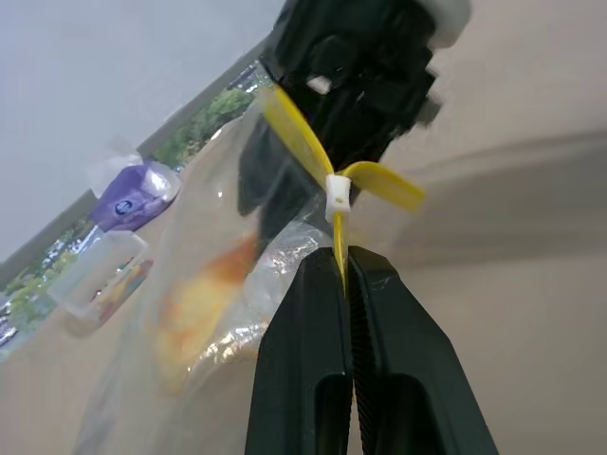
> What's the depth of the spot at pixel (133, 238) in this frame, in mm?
420 mm
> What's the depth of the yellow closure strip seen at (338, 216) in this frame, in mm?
99 mm
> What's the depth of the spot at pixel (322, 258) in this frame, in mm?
86 mm
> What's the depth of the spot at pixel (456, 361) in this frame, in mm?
63 mm
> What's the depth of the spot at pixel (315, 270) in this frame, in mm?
81 mm
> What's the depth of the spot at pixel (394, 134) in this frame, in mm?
157 mm
